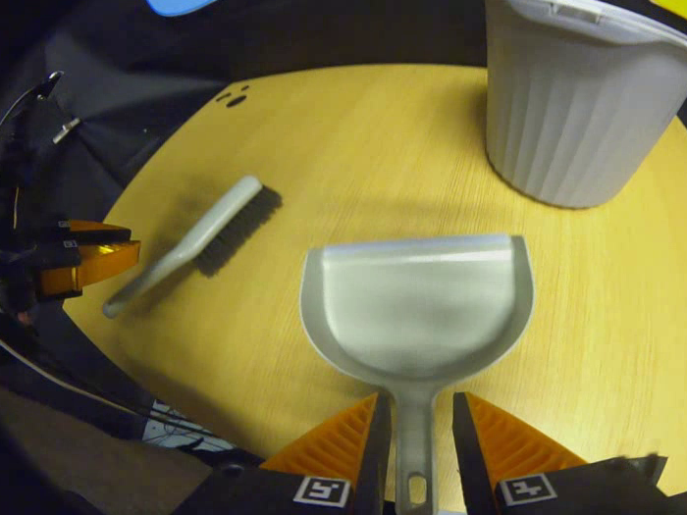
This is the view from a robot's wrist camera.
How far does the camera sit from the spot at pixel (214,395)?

30.4cm or so.

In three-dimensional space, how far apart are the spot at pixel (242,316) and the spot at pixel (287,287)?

Just about 6.6cm.

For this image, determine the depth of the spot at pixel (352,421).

About 12.2cm.

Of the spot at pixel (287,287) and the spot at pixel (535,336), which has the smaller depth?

The spot at pixel (535,336), it seems.

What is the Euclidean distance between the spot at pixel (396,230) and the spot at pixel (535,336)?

Just about 19.3cm.

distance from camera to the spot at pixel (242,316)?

It's about 34.5cm away.

